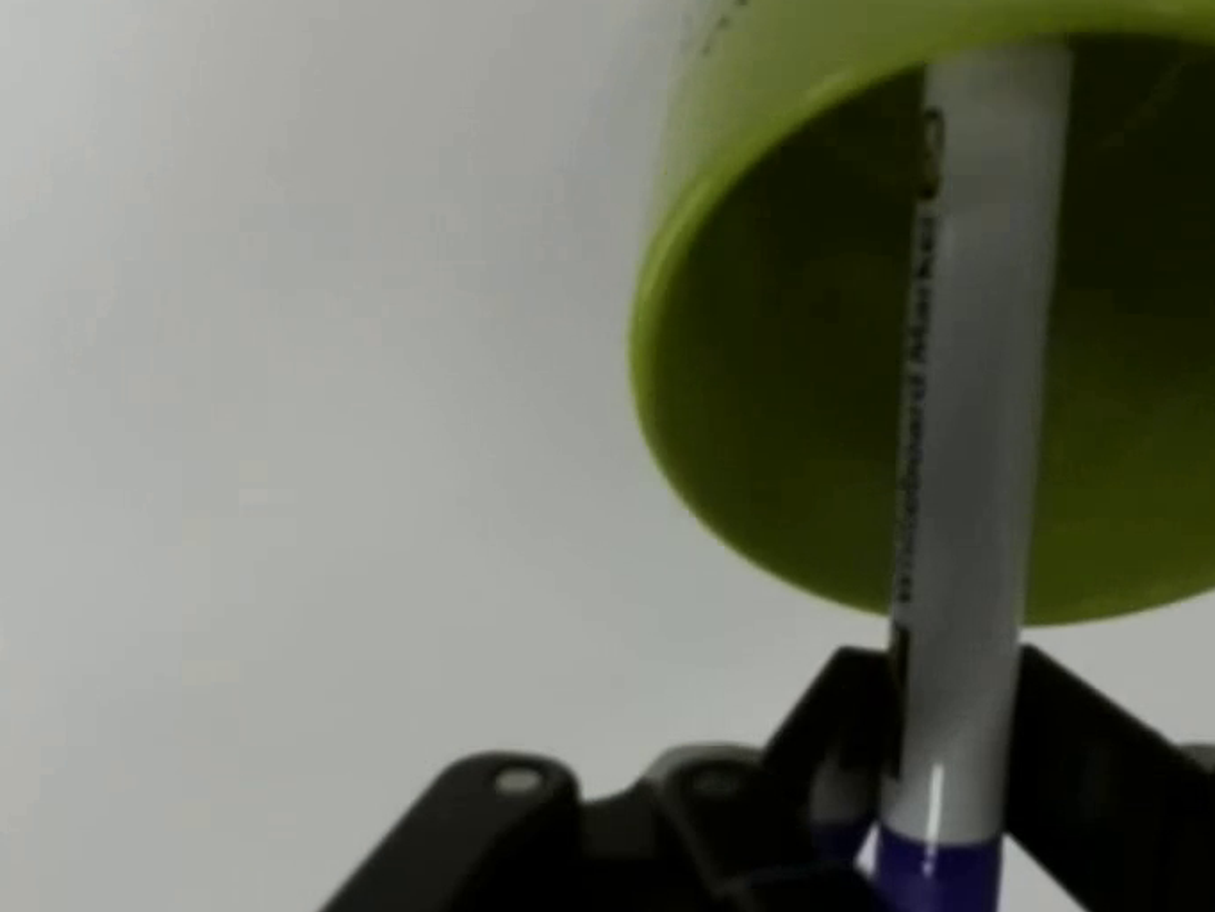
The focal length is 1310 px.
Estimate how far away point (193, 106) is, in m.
0.231
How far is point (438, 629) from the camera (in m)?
0.353
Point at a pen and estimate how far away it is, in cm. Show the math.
Pixel: (975, 438)
Edge pixels: (899, 513), (1032, 525)
Span in pixels = sqrt((1032 - 899)^2 + (525 - 513)^2) = 134 px
Real span ≈ 1.5 cm
Distance from the camera = focal length * real span / span in pixels = 1310 * 1.5 / 134 = 14.7 cm
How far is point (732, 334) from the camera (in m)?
0.176
